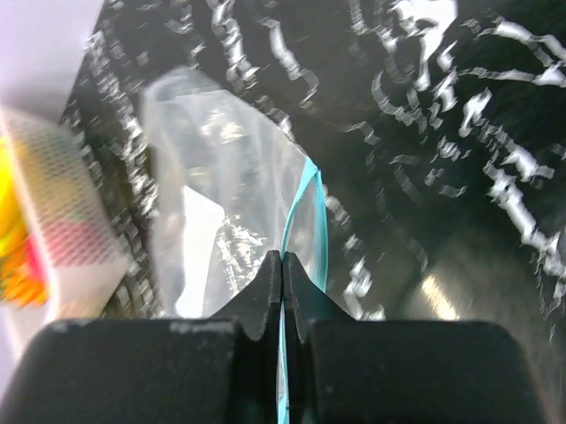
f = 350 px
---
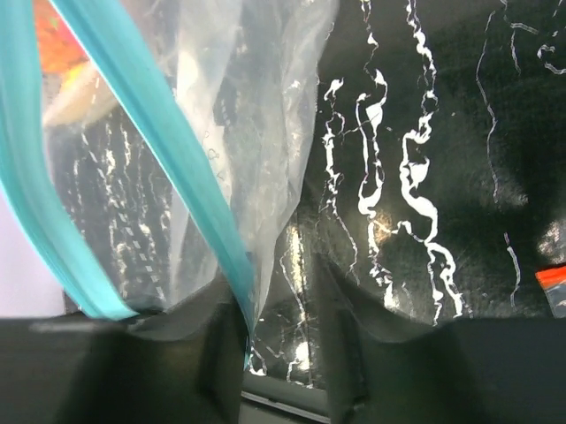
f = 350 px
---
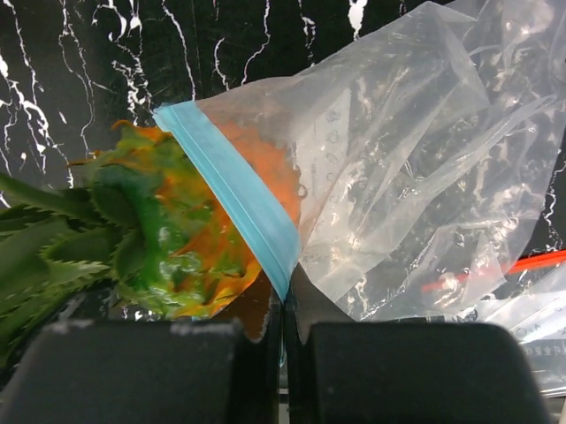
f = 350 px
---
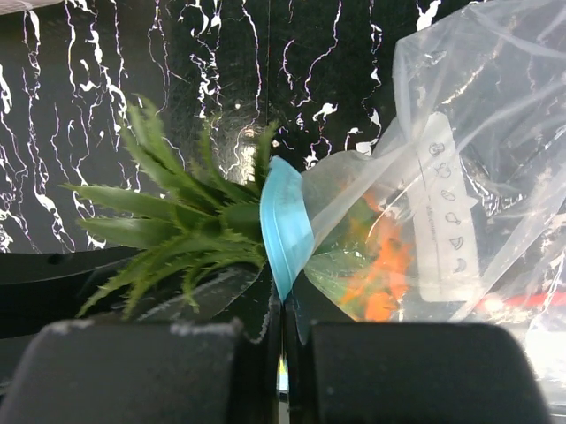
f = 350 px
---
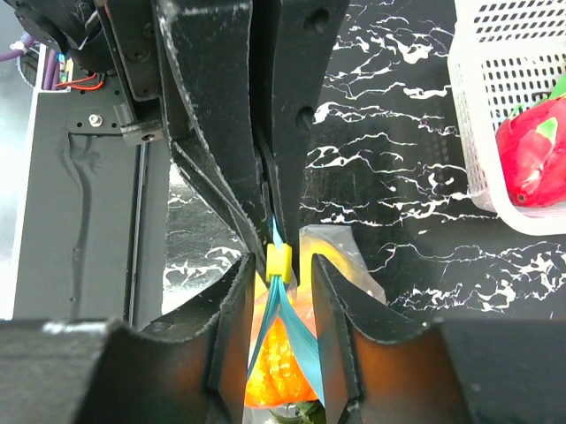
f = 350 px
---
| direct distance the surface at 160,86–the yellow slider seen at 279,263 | 75 mm |
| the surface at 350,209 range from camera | 395 mm |
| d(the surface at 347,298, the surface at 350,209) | 308 mm |
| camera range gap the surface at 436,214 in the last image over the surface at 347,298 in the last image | 302 mm |
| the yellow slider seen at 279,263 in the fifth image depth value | 134 mm |
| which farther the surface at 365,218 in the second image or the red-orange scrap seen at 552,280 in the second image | The surface at 365,218 in the second image |
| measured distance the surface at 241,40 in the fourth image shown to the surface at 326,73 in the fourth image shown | 79 mm |
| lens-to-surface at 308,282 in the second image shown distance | 342 mm |
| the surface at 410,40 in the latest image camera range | 424 mm |
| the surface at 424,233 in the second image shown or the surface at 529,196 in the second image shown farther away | The surface at 424,233 in the second image shown |
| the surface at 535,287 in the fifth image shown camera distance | 387 mm |
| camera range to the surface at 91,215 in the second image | 601 mm |
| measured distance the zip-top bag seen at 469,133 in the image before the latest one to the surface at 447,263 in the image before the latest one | 116 mm |
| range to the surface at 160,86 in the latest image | 115 mm |
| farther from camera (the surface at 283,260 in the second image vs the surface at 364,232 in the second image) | The surface at 283,260 in the second image |
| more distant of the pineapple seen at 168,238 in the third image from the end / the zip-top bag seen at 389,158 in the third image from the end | The zip-top bag |
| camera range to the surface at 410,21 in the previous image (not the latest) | 266 mm |
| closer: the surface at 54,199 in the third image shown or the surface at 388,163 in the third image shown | The surface at 54,199 in the third image shown |
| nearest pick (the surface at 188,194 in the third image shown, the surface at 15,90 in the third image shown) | The surface at 188,194 in the third image shown |
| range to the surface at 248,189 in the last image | 124 mm |
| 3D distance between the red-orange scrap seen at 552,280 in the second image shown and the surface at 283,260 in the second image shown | 222 mm |
